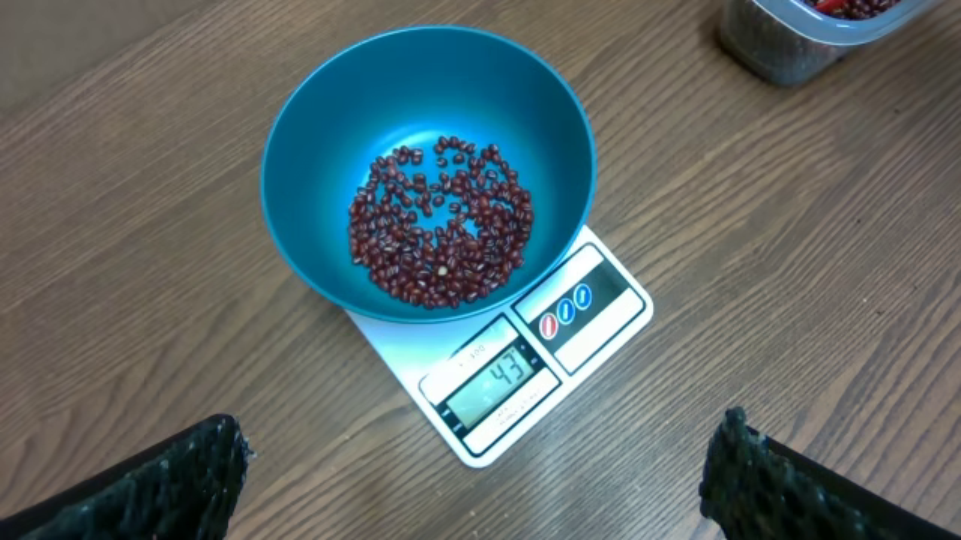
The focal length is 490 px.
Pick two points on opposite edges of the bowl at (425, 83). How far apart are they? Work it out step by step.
Real span: about 16.6 cm
Edges: (262, 174), (595, 174)
Apparent span = 595 - 262 = 333 px
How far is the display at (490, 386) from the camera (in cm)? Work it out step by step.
Real span: about 5.1 cm
Edges: (457, 415), (523, 359)
Apparent span = sqrt((523 - 457)^2 + (415 - 359)^2) = 87 px
Depth = focal length * real span / apparent span = 490 * 5.1 / 87 = 28.7 cm
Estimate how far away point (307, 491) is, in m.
0.290
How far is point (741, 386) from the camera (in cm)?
30.3
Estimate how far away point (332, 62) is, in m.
0.264
